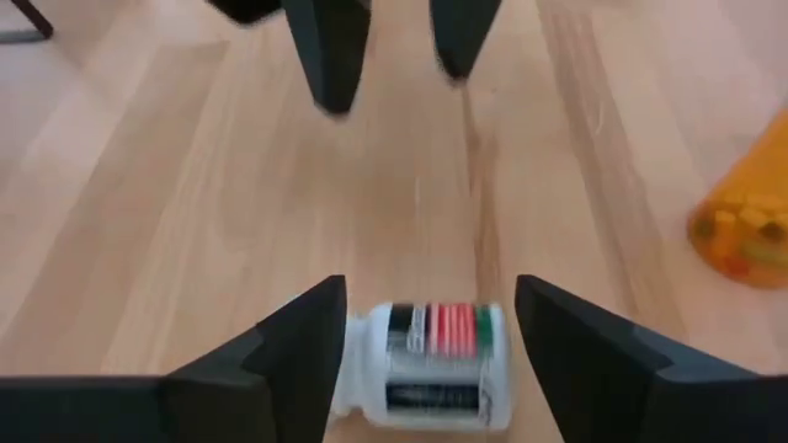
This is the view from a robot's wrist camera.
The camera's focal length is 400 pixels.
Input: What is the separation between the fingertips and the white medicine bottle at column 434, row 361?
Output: 0.017 m
